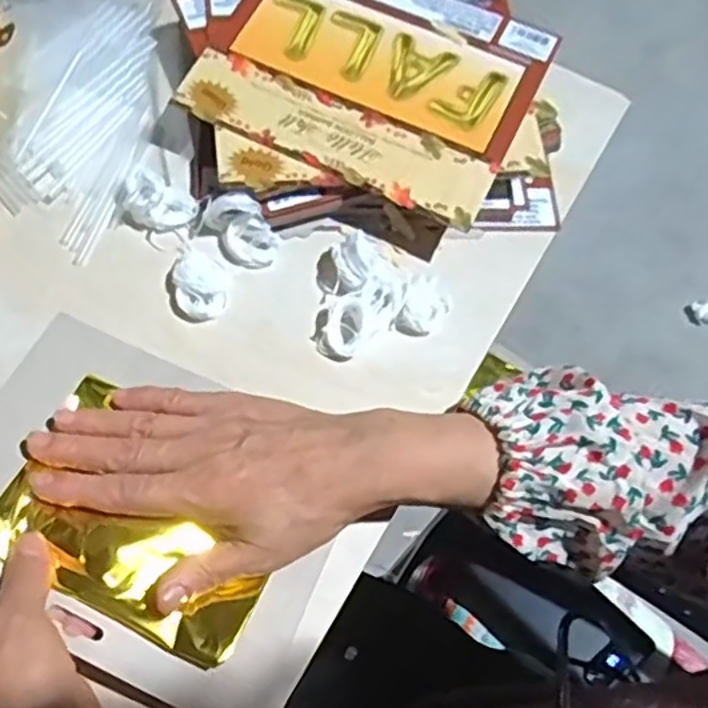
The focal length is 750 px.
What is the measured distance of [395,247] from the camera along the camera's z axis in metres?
0.469

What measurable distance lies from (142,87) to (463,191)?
21.2cm

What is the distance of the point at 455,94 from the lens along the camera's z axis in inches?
19.22

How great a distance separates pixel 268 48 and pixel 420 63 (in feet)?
0.305

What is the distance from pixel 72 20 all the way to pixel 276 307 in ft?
0.710

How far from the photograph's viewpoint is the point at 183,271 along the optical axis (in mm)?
431

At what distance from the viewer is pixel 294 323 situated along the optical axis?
440 millimetres

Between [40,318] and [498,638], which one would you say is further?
[498,638]

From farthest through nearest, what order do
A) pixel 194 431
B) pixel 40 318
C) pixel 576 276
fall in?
1. pixel 576 276
2. pixel 40 318
3. pixel 194 431

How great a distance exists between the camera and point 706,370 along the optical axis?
1.514 metres

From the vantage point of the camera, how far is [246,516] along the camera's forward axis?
0.343 m

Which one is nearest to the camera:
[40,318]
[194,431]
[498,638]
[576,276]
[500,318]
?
[194,431]

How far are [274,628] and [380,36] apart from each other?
0.365 meters

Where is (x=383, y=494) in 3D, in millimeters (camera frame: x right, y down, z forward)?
(13, 68, 359)

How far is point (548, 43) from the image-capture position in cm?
51.7

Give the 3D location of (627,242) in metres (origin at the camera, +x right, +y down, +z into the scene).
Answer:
(0.501, -0.198, 1.530)

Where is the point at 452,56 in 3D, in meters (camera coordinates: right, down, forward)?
(0.056, -0.177, 0.500)

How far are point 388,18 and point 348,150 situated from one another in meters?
0.104

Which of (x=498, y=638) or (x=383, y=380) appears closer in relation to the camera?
(x=383, y=380)

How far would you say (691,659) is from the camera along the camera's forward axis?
639mm

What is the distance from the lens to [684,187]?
5.160ft

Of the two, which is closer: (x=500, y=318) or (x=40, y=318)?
(x=40, y=318)

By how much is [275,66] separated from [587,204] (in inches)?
44.88
